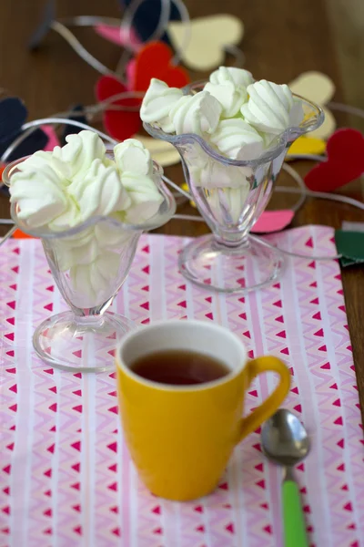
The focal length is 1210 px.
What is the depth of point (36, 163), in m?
0.74
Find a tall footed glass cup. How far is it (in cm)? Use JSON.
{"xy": [233, 207], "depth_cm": 83.5}
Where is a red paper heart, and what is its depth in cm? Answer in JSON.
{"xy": [118, 118], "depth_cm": 98.0}
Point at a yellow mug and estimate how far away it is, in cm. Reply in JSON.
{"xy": [189, 413], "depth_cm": 65.1}
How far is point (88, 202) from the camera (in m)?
0.72
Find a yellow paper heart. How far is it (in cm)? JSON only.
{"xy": [206, 39], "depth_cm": 113.2}
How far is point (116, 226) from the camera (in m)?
0.72
